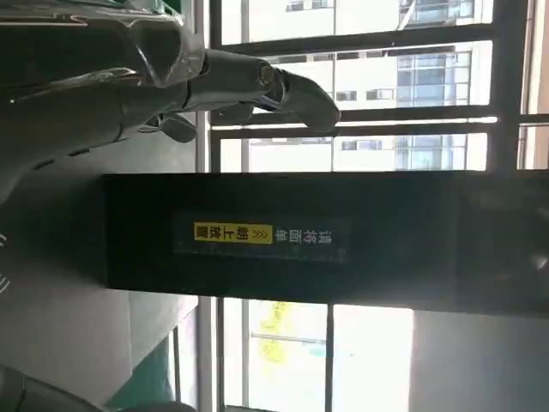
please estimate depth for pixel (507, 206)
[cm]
The depth is 36.5 centimeters.

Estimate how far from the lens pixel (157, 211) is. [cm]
About 43.4 centimeters.

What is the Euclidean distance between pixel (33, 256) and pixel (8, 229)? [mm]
Somewhere around 41 millimeters.

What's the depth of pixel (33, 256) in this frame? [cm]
Estimated at 34.1 centimeters.

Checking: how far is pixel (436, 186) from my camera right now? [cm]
It's roughly 37.5 centimeters from the lens.

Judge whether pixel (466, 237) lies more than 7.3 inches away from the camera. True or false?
True.

